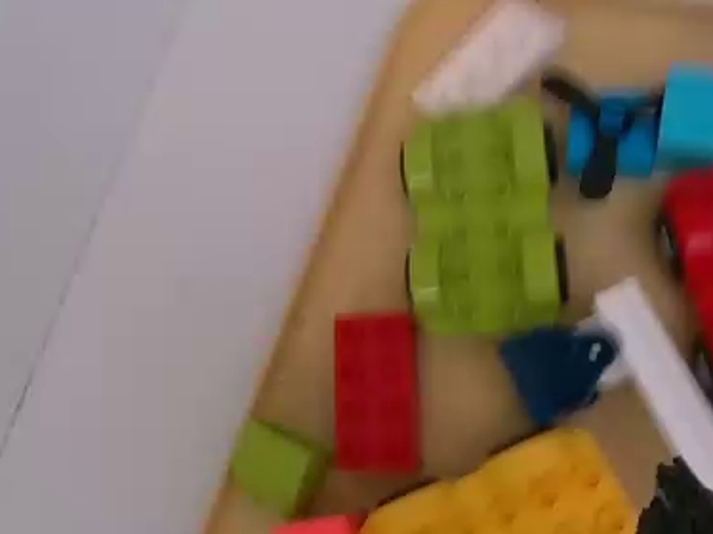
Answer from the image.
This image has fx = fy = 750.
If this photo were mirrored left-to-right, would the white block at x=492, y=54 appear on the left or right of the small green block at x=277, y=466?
left
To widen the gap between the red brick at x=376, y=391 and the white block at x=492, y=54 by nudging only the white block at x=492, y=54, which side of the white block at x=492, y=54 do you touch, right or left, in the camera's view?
left
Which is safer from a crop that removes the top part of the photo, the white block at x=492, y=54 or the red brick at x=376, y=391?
the red brick
